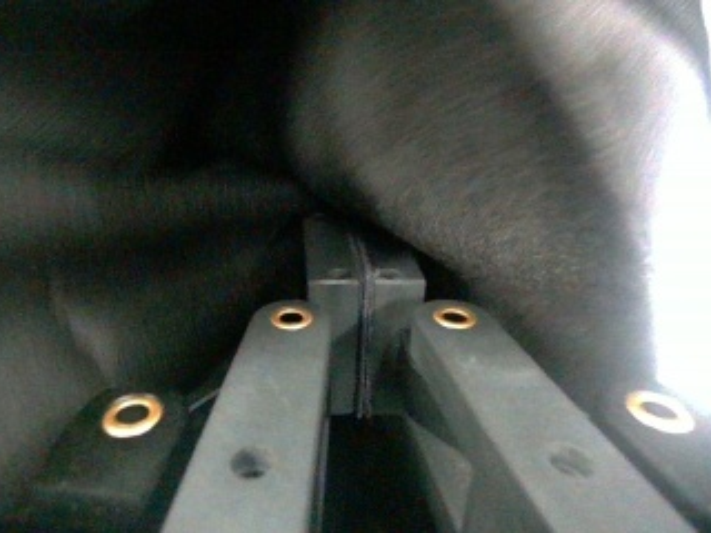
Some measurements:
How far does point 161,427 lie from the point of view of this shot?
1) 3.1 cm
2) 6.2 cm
2) 6.2 cm
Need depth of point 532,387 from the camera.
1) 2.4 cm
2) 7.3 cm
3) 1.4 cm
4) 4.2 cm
2) 7.3 cm
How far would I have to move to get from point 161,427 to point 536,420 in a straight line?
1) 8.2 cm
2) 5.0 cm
2) 5.0 cm
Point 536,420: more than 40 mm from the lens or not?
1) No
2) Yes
2) Yes
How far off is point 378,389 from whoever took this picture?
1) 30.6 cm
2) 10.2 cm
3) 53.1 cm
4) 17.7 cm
2) 10.2 cm
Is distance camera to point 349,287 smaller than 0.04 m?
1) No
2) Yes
1) No
